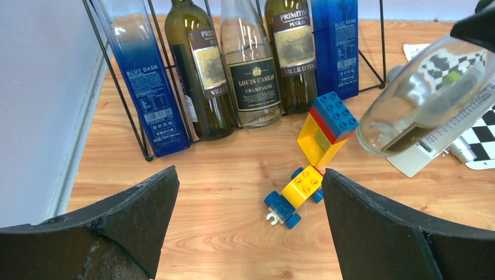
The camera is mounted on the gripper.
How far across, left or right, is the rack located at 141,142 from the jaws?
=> For the rack: 19 cm to the left.
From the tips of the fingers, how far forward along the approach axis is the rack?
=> Approximately 19 cm.
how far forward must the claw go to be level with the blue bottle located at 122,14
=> Approx. 26 cm.
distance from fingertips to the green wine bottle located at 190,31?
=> Roughly 29 cm.
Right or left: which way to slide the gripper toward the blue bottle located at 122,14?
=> Left!
